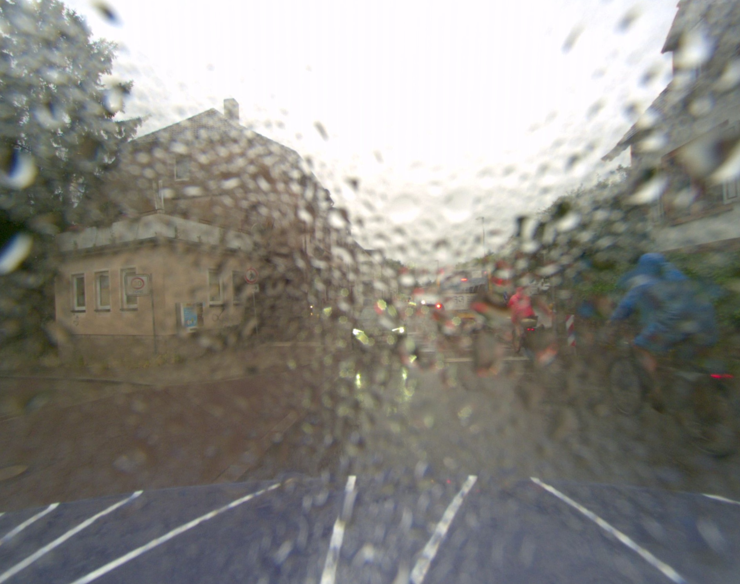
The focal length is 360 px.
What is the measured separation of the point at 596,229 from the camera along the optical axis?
12.2 m

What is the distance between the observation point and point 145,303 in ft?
36.6

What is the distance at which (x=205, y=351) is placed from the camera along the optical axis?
12556mm

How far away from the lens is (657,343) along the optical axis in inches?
132

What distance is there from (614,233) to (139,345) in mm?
15682

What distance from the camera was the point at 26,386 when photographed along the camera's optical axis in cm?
1036

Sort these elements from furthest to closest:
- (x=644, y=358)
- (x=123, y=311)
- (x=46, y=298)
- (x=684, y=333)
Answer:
1. (x=46, y=298)
2. (x=123, y=311)
3. (x=644, y=358)
4. (x=684, y=333)

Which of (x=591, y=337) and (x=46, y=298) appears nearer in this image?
(x=591, y=337)

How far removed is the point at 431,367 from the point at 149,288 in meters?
9.24

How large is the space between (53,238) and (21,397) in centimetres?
693

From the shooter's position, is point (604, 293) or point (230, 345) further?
point (230, 345)

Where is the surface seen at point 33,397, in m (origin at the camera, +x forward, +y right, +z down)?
(8.50, -8.50, 2.66)

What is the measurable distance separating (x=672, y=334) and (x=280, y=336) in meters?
12.9

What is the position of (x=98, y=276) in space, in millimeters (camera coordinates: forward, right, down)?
(12235, -9736, -554)

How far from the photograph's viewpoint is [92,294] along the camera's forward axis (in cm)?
1228

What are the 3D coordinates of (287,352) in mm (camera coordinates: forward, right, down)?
(12237, -2936, 2114)

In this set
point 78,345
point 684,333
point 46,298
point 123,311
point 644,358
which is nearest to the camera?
point 684,333

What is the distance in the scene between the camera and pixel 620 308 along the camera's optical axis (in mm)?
9372

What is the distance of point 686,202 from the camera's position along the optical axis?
425 inches

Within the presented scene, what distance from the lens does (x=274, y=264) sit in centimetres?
1645

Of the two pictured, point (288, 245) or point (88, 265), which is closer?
point (88, 265)

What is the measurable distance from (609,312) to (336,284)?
1640 centimetres

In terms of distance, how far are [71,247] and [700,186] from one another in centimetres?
1996
